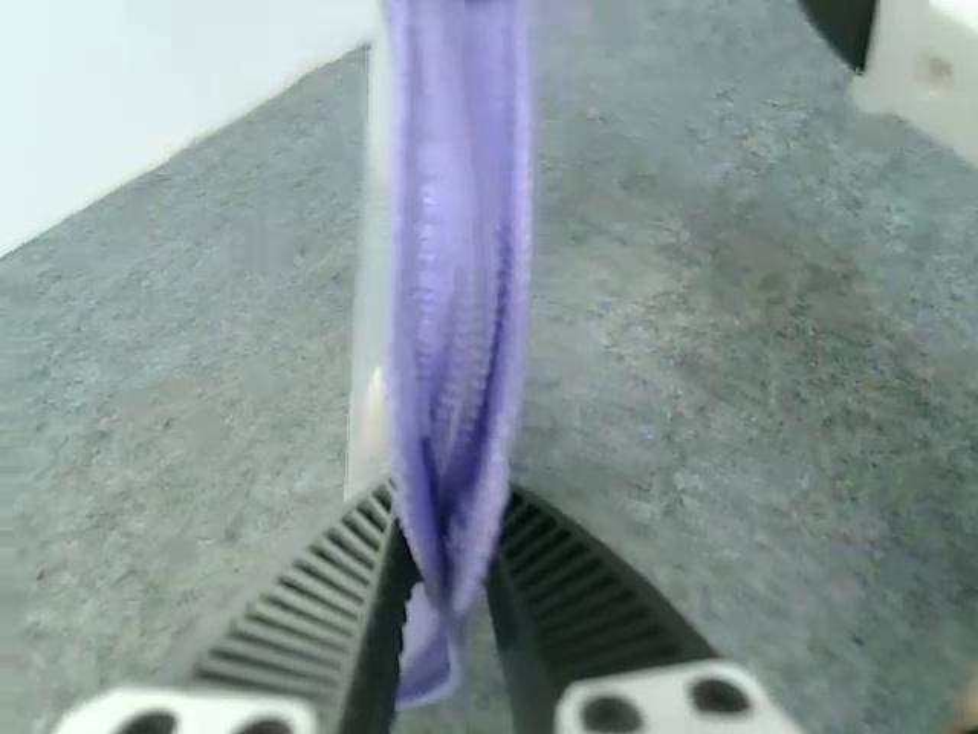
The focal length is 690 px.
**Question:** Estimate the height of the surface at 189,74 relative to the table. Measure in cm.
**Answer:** 4 cm

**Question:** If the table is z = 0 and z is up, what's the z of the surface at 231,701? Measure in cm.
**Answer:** 18 cm

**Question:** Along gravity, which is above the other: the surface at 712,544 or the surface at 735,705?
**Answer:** the surface at 735,705

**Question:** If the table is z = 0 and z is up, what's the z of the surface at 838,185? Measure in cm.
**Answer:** 0 cm

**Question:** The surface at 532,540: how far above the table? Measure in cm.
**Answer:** 16 cm

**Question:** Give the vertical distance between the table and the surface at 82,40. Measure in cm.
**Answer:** 8 cm

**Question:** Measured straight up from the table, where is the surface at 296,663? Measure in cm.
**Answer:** 18 cm

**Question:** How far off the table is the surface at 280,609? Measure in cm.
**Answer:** 17 cm

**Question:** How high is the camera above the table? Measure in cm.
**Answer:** 26 cm

